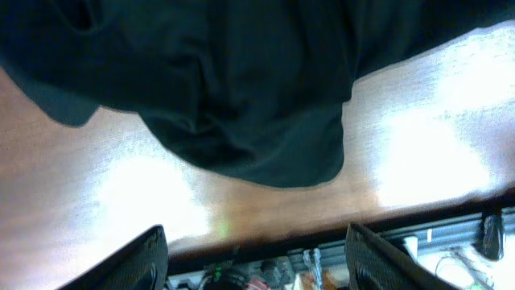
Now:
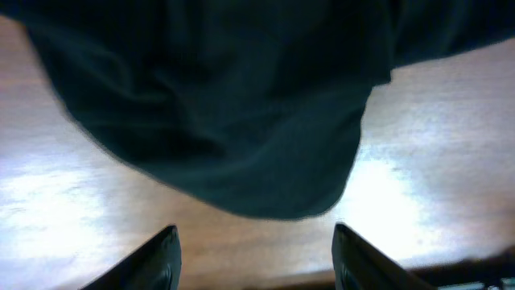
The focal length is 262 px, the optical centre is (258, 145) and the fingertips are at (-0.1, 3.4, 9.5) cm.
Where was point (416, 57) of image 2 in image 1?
[376, 66]
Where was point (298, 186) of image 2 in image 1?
[307, 165]
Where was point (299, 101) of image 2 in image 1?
[296, 118]
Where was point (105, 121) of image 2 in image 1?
[182, 146]
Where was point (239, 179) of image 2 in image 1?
[268, 167]
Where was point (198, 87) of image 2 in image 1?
[232, 121]
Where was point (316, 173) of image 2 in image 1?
[318, 155]
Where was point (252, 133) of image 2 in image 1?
[270, 140]
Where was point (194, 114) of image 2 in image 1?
[233, 137]
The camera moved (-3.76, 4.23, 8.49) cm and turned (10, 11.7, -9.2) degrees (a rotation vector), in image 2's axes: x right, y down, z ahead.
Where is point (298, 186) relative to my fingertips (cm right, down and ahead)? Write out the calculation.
In image 1: (307, 165)
Lens distortion: small
Without the rotation = (307, 165) rotated by (-10, -11.7, 9.2) degrees = (246, 215)
Disparity in x = 246 - 298 = -52 px
Pixels from centre = 246 - 258 = -12 px
Depth = (focal length × move right - pixels from centre × move ahead) / disparity = (262 × (-3.76) - (-12) × 8.49) / (-52) = (-985.12 - (-101.88)) / (-52) = -883.24 / (-52) = 17.0 cm
Right of the camera = (x - centre x) × depth / focal length = (298 - 258) × 17.0 / 262 = 2.6 cm
Down from the camera = (y - centre y) × depth / focal length = (186 - 145) × 17.0 / 262 = 2.7 cm
From the fingertips = (right, down, depth) - fingertips = (2.6, 2.7, 17.0) - (-0.1, 3.4, 9.5) = (2.7, -0.7, 7.5) cm
Between the fingers? no
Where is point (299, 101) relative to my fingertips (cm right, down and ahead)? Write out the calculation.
In image 1: (296, 118)
Lens distortion: small
Without the rotation = (296, 118) rotated by (-10, -11.7, 9.2) degrees = (242, 166)
Disparity in y = 166 - 101 = 65 px
Pixels from centre = 166 - 145 = 21 px
Depth = (focal length × move down - pixels from centre × move ahead) / disparity = (262 × 4.23 - 21 × 8.49) / 65 = (1108.26 - 178.29) / 65 = 929.97 / 65 = 14.3 cm
Right of the camera = (x - centre x) × depth / focal length = (299 - 258) × 14.3 / 262 = 2.2 cm
Down from the camera = (y - centre y) × depth / focal length = (101 - 145) × 14.3 / 262 = -2.4 cm
From the fingertips = (right, down, depth) - fingertips = (2.2, -2.4, 14.3) - (-0.1, 3.4, 9.5) = (2.3, -5.8, 4.8) cm
Between the fingers? no
